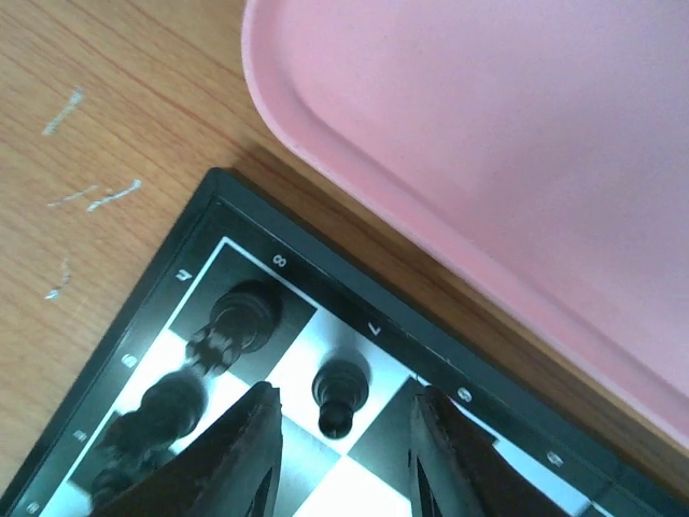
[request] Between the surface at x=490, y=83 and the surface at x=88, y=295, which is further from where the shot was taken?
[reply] surface at x=88, y=295
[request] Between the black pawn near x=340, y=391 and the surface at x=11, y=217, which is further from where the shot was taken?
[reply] surface at x=11, y=217
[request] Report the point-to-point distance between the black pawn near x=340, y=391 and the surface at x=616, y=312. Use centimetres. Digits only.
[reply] 8.5
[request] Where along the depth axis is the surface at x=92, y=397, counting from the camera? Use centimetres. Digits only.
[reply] 12.7
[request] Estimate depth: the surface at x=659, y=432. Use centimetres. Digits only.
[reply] 12.9
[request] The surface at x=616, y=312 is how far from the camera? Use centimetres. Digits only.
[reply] 12.4
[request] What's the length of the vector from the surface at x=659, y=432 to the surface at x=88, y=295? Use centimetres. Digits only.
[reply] 18.8
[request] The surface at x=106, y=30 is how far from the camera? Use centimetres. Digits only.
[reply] 12.6
